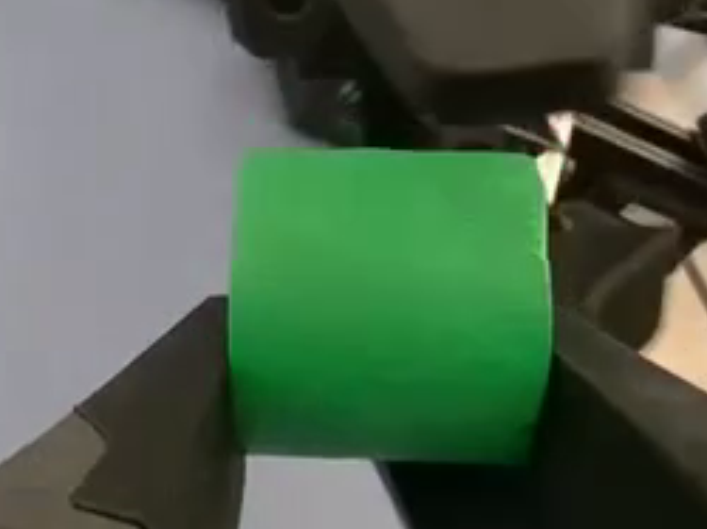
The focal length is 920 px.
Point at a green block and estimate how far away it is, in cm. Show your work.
Location: (394, 304)
Edge pixels: (230, 302), (549, 309)
Size in pixels = sqrt((549 - 230)^2 + (309 - 302)^2) = 319 px
Actual size ≈ 3.0 cm
Distance = focal length * actual size / size in pixels = 920 * 3.0 / 319 = 8.7 cm
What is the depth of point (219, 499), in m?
0.088
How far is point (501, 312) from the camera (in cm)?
8.6
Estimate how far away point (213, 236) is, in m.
0.384
